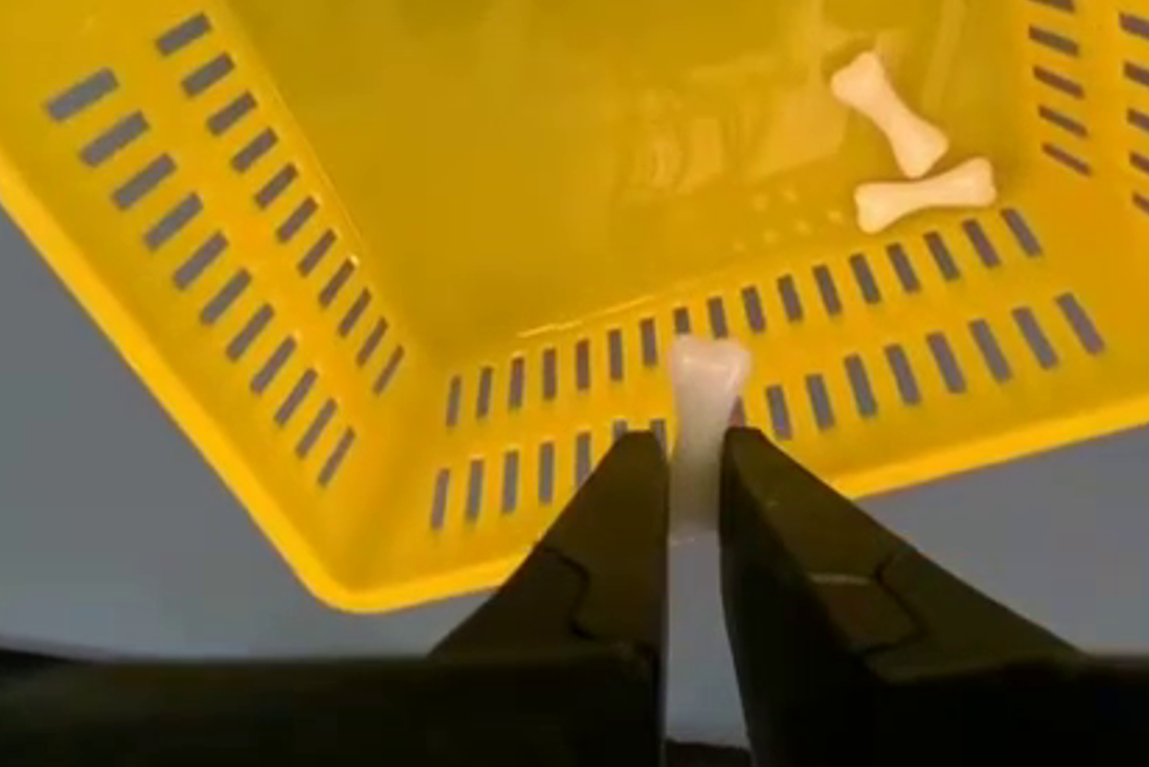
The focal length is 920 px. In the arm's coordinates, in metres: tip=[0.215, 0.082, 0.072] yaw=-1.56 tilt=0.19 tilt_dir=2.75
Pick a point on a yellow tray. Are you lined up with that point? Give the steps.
Yellow tray: pixel (634, 146)
Going straight down, the gripper lands at: (695, 233)
Gap right in the picture ≈ -0.012 m
Gap up in the picture ≈ 0.017 m
Picture right, in the arm's axes = (cos(yaw), sin(yaw)) = (cos(-1.56), sin(-1.56)) = (0.011, -1.000)
Picture up, in the arm's axes = (-sin(yaw), cos(yaw)) = (1.000, 0.011)
Move = gap right · picture right + gap up · picture up = -0.012 · (0.011, -1.000) + 0.017 · (1.000, 0.011) = (0.017, 0.012) m
New position = tip + move = (0.215, 0.082) + (0.017, 0.012) = (0.232, 0.094) m
Distance to move = √(0.017² + 0.012²) = 0.021 m
Lined up (within 0.02 m)? 0.021 ≥ 0.02, so no
